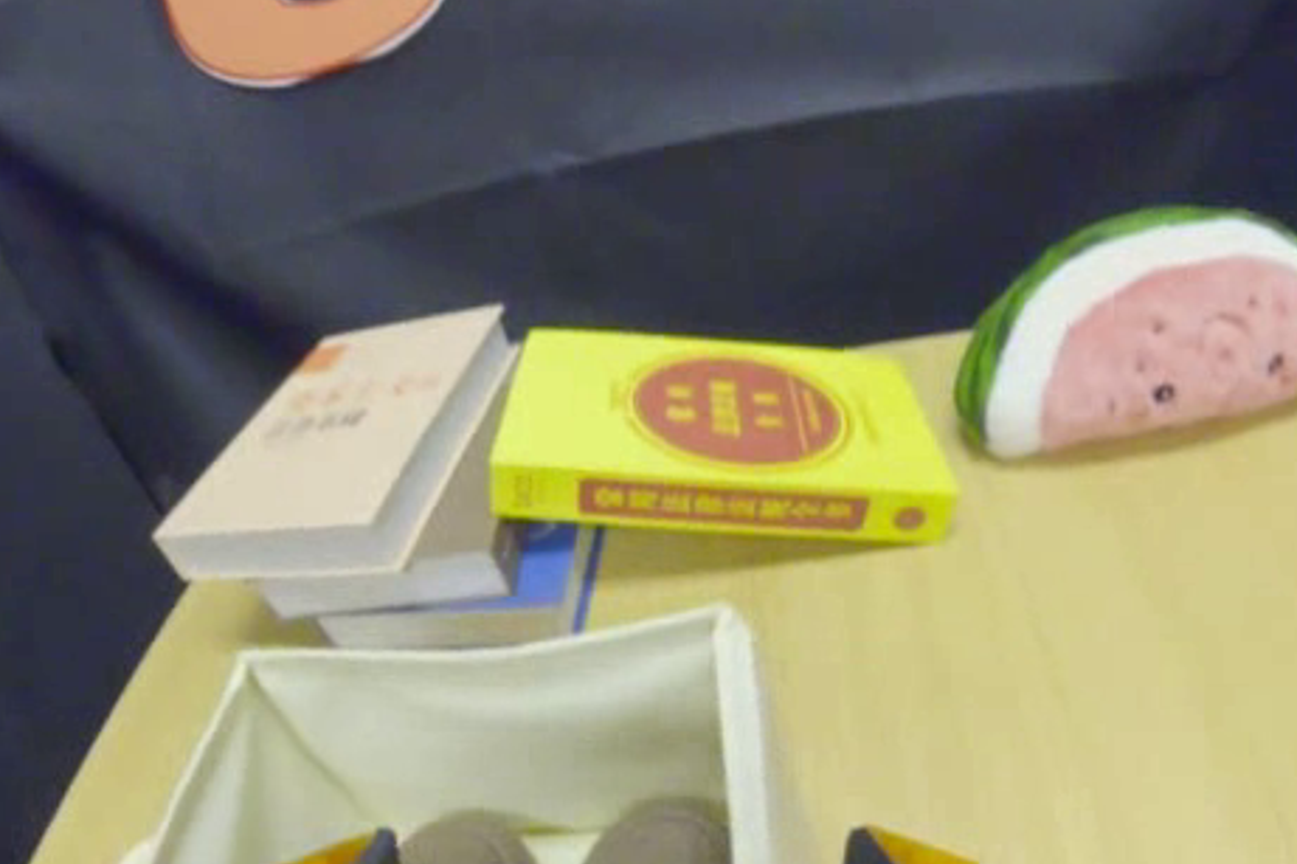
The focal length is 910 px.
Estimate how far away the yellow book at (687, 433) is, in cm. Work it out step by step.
True size ≈ 25.7 cm
Edge pixels: (501, 420), (942, 451)
Apparent size = sqrt((942 - 501)^2 + (451 - 420)^2) = 442 px
Distance = focal length * true size / apparent size = 910 * 25.7 / 442 = 52.9 cm
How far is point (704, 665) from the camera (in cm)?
28.1
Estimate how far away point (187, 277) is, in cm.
82.1
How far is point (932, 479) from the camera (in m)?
0.491
